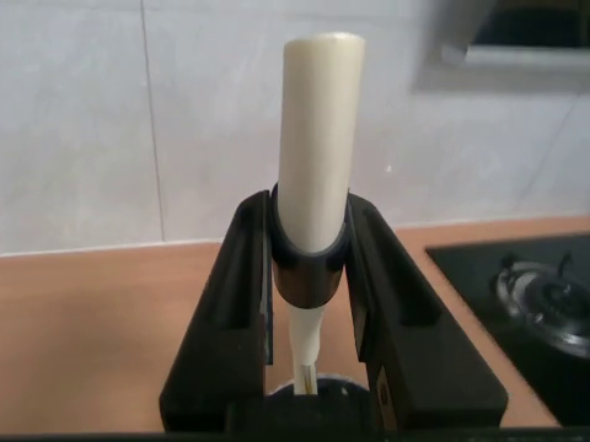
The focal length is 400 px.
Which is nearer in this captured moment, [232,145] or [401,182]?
[232,145]

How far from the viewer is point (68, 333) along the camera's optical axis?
20.89 inches

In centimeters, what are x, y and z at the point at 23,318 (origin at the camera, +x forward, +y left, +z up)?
(53.6, 38.1, -13.8)

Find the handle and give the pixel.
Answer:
[317,135]

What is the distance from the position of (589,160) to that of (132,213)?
0.934 m

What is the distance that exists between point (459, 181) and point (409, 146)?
7.02 inches

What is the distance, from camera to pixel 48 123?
0.555 metres

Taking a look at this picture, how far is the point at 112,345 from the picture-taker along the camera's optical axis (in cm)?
52.9

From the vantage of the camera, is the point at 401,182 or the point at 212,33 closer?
the point at 212,33

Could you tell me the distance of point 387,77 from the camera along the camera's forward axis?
0.658 meters

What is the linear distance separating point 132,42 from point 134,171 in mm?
203

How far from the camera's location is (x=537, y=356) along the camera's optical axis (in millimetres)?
560

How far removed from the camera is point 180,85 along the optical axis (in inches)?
22.57

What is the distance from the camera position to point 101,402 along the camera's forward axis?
465mm

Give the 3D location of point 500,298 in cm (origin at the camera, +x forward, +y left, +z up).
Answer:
(68.6, -34.9, -13.3)

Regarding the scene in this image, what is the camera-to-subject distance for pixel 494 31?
560 millimetres

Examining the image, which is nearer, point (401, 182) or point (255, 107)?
point (255, 107)

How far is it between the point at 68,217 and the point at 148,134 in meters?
0.215
